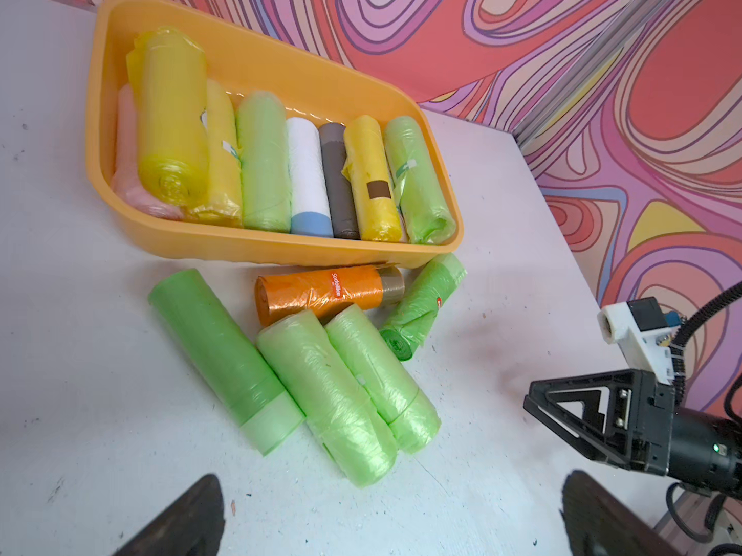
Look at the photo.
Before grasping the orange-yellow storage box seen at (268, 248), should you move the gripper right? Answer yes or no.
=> no
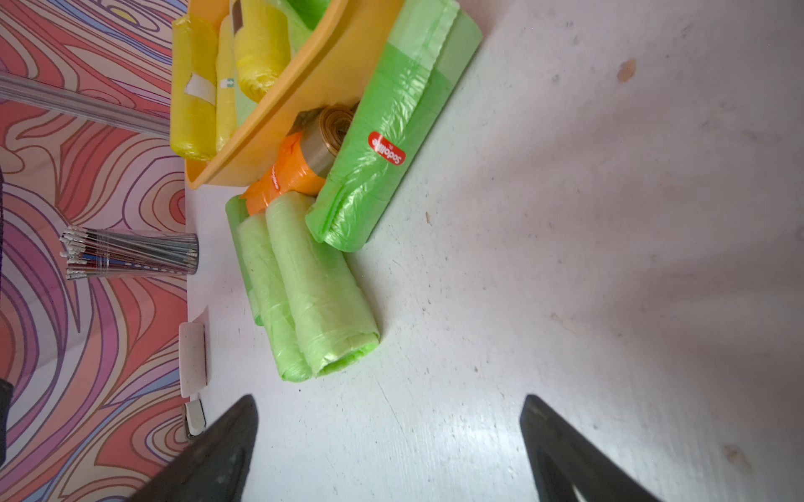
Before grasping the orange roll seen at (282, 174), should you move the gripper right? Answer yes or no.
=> no
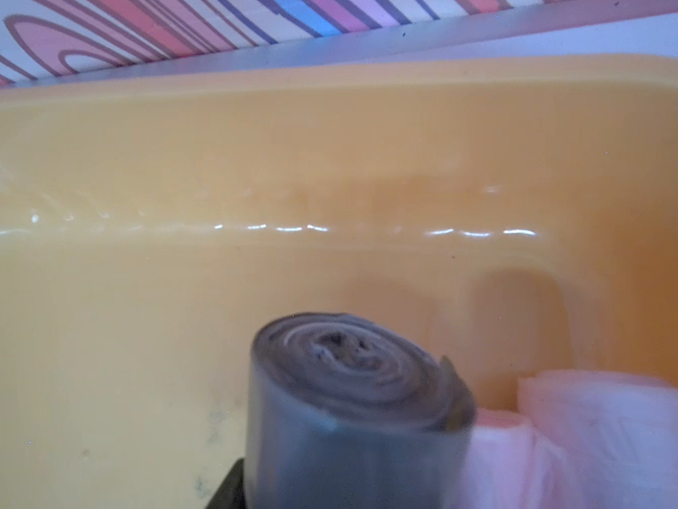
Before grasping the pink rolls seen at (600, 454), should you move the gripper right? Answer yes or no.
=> yes
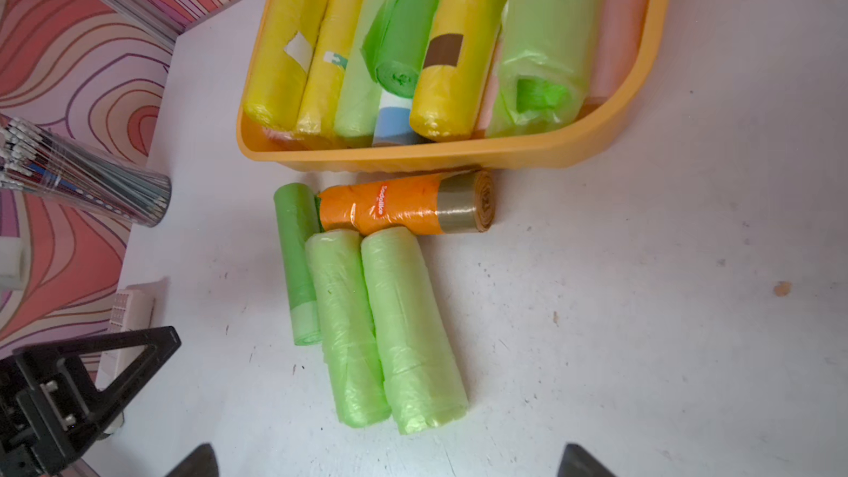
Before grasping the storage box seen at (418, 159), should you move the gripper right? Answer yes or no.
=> yes
